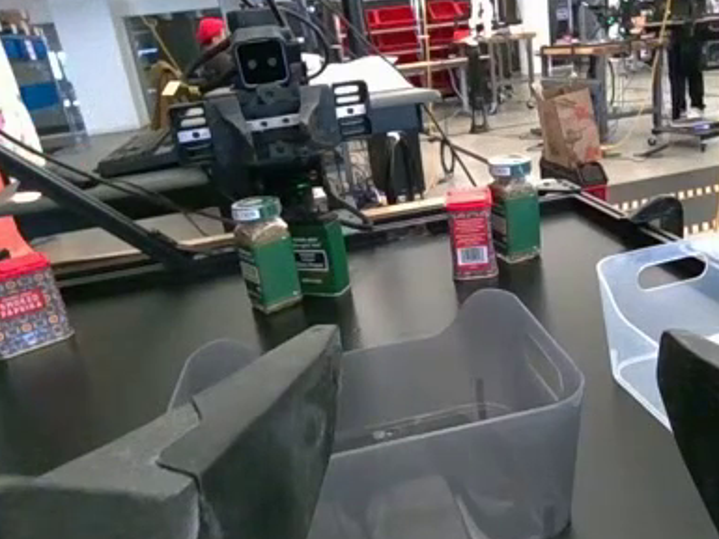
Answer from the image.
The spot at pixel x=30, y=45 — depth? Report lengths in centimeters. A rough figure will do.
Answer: 403
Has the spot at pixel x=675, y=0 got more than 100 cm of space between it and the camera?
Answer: Yep
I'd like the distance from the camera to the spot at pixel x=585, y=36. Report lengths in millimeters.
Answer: 4286
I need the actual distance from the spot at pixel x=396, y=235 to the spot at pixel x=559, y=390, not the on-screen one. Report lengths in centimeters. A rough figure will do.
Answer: 51
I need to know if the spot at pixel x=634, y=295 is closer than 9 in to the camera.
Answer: Nope
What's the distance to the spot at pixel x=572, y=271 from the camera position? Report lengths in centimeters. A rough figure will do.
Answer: 61
